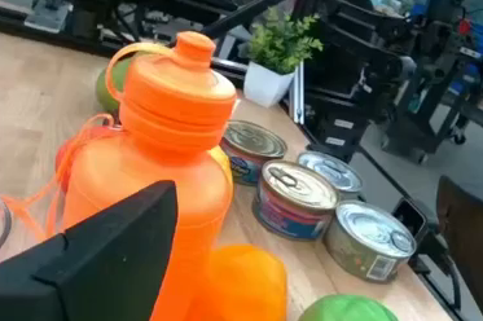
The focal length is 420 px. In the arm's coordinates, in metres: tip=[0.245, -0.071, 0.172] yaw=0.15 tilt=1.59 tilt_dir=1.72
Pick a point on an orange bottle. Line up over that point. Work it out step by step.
Orange bottle: at (166, 161)
Where the gripper would land: below the picture
Gap right in the picture ~ -0.042 m
Gap up in the picture ~ 0.062 m
Picture right, in the arm's axes = (cos(yaw), sin(yaw)) = (cos(0.15), sin(0.15)) = (0.989, 0.149)
Picture up, in the arm's axes = (-sin(yaw), cos(yaw)) = (-0.149, 0.989)
Move = gap right * picture right + gap up * picture up = -0.042 * (0.989, 0.149) + 0.062 * (-0.149, 0.989) = (-0.051, 0.055) m
Target = tip + move = (0.245, -0.071) + (-0.051, 0.055) = (0.194, -0.016) m
Length of the move = sqrt((-0.051)**2 + 0.055**2) = 0.075 m
Lined up before the move (within 0.02 m)? 0.075 >= 0.02, so no
